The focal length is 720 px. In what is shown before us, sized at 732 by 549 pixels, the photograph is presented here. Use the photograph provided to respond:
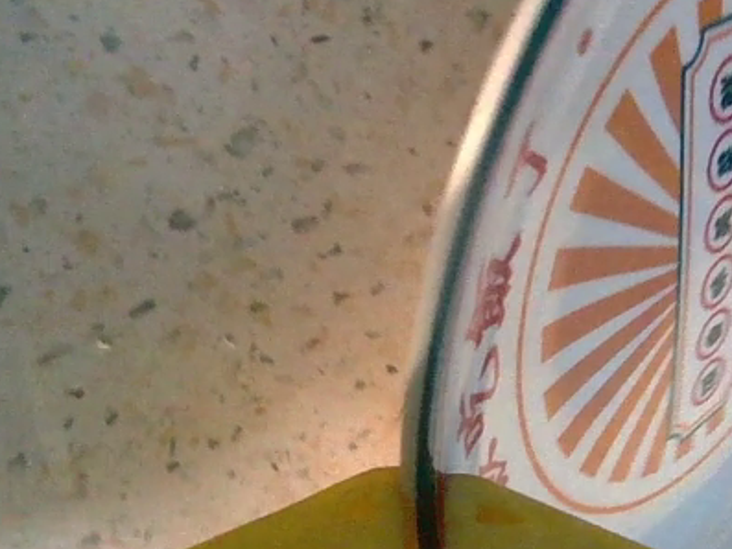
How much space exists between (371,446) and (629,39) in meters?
0.07

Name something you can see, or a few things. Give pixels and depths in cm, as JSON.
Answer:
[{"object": "sunburst plate", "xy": [710, 216], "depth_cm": 12.9}]

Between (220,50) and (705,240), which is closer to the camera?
(220,50)

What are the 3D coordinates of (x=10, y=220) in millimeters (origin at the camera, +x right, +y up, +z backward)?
(-36, 6, -75)

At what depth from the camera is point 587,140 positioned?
0.340 ft

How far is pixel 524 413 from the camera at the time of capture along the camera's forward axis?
0.389 feet

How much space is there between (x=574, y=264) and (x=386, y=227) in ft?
0.11

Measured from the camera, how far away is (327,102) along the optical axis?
3.48 inches

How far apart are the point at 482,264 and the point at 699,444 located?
91mm

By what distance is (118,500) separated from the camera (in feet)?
0.30

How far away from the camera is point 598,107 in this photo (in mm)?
103

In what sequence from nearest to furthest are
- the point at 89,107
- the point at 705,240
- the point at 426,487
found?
the point at 89,107, the point at 426,487, the point at 705,240

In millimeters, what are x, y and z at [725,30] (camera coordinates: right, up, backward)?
(59, 40, -112)

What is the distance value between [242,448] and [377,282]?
29 millimetres

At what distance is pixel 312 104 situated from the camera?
87mm

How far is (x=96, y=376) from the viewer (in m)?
0.09

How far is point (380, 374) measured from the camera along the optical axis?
0.354 ft

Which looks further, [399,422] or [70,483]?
[399,422]
